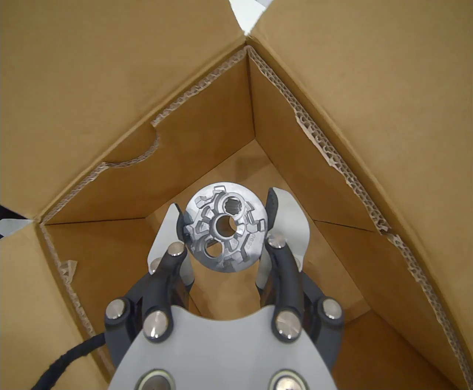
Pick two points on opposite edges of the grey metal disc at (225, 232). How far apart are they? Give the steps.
Real span ≈ 6.0 cm
Edges: (225, 182), (225, 272)
Span in the image = 272 - 182 = 90 px
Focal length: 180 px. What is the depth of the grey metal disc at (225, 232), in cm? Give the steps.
Distance = focal length · real span / span in the image = 180 · 6.0 / 90 = 12.0 cm
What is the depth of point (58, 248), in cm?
15.0
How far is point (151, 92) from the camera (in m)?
0.116
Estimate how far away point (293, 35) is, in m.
0.098
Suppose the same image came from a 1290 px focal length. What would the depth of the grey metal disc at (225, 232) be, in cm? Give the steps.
Distance = focal length · real span / span in the image = 1290 · 6.0 / 90 = 86.0 cm
